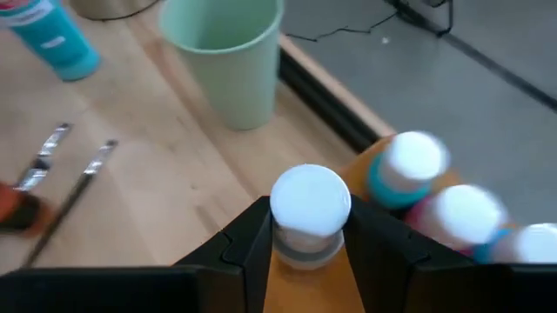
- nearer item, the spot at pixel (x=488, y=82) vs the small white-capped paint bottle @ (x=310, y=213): the small white-capped paint bottle @ (x=310, y=213)
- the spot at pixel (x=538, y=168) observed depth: 1066mm
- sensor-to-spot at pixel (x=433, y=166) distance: 136mm
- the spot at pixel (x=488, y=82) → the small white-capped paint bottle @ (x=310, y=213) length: 1534mm
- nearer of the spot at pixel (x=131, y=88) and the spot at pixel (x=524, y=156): the spot at pixel (x=131, y=88)
